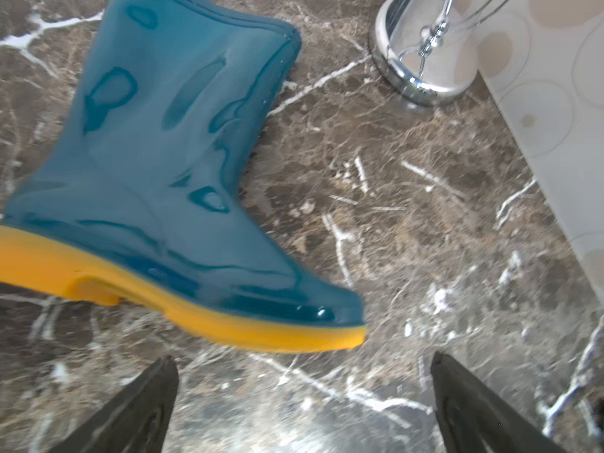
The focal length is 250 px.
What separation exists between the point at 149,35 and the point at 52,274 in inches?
8.11

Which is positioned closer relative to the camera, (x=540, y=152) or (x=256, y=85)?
(x=256, y=85)

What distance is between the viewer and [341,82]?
0.965 ft

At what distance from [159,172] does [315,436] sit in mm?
229

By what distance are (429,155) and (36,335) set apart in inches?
15.38

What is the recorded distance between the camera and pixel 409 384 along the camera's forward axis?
0.234 meters

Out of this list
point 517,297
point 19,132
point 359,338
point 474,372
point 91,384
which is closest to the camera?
point 359,338

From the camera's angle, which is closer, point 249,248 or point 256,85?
point 249,248

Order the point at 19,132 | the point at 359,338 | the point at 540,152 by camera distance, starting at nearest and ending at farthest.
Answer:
the point at 359,338, the point at 19,132, the point at 540,152

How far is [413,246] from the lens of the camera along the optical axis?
0.267m

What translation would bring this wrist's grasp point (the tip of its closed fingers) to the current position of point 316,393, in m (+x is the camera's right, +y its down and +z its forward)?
(0.012, 0.082, 0.119)

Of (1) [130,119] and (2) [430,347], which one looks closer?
(1) [130,119]

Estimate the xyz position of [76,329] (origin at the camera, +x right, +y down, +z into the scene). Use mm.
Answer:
(-168, 72, 189)

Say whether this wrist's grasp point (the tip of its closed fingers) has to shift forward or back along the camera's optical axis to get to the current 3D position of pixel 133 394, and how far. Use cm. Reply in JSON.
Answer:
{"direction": "back", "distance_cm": 2.1}

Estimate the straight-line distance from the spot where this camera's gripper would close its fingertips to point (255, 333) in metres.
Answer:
0.047

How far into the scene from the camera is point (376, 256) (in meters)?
0.255

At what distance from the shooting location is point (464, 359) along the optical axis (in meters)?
0.251

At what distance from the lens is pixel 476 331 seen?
261 millimetres

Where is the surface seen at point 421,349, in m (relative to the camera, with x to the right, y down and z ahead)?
(0.114, 0.111, 0.244)

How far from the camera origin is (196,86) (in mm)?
224

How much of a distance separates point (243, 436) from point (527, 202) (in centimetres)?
39.1

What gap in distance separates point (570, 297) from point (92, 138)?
0.506 meters

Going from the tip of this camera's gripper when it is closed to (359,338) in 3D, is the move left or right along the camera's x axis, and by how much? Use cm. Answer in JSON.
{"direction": "right", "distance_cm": 3.5}

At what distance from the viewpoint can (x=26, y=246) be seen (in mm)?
142

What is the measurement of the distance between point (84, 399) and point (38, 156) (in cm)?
18.3

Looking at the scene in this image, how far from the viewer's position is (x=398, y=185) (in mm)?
279

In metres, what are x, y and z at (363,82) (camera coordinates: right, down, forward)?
(0.073, -0.160, 0.300)
